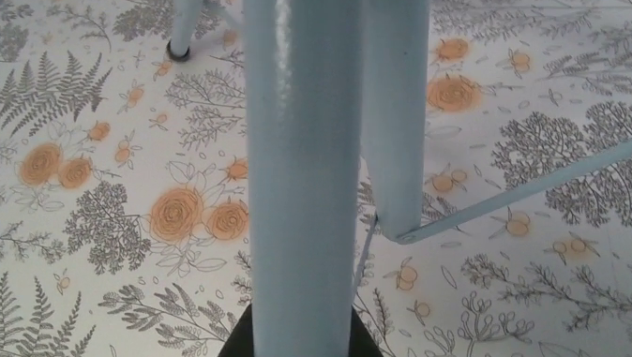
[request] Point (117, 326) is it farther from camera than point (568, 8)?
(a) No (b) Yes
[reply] a
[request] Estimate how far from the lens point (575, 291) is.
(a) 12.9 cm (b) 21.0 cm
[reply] b
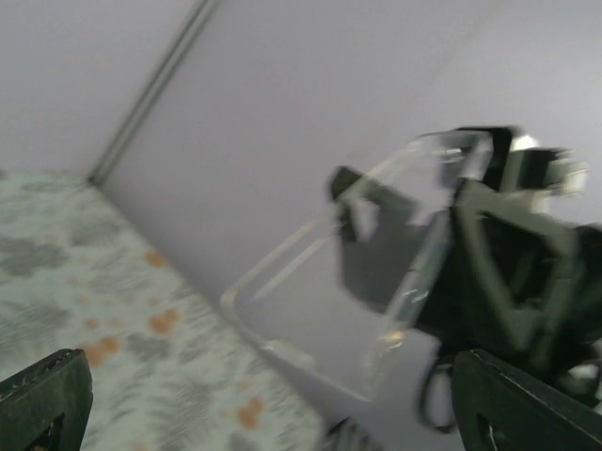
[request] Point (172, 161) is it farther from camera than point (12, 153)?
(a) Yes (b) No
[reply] a
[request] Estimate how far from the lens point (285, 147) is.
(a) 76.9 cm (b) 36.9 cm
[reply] a
